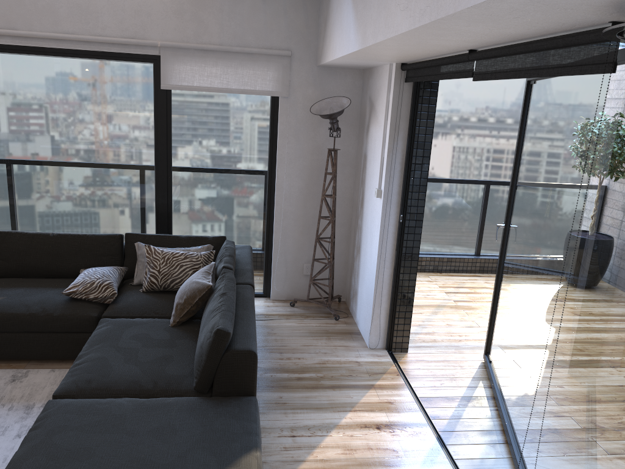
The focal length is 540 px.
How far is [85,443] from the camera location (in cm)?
221

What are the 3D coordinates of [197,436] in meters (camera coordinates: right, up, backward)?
(-0.49, -0.82, -2.30)

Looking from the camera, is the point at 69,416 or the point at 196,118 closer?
the point at 69,416

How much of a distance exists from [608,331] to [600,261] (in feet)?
0.91

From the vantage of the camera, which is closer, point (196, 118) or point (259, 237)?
point (196, 118)

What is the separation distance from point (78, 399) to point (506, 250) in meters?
2.79

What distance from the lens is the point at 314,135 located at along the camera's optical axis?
459 cm

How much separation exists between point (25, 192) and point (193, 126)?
150 centimetres

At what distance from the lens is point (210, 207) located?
4.73 m

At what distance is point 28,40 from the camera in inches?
163

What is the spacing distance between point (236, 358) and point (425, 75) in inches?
76.5

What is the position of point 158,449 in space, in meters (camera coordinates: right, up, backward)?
(-0.62, -0.84, -2.19)

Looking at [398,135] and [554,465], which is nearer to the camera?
[554,465]

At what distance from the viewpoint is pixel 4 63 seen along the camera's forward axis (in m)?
4.24

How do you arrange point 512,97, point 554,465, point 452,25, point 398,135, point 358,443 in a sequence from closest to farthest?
1. point 452,25
2. point 554,465
3. point 358,443
4. point 398,135
5. point 512,97

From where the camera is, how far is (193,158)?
461 centimetres

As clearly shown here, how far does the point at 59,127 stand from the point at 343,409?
3189 millimetres

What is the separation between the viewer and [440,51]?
8.70 ft

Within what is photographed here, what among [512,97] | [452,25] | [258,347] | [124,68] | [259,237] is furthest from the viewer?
[512,97]

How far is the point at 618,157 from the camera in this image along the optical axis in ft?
6.39

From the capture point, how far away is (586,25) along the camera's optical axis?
5.31ft

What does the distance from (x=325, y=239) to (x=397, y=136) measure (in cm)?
128

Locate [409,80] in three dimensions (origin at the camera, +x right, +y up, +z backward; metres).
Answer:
(0.62, 1.04, -3.48)
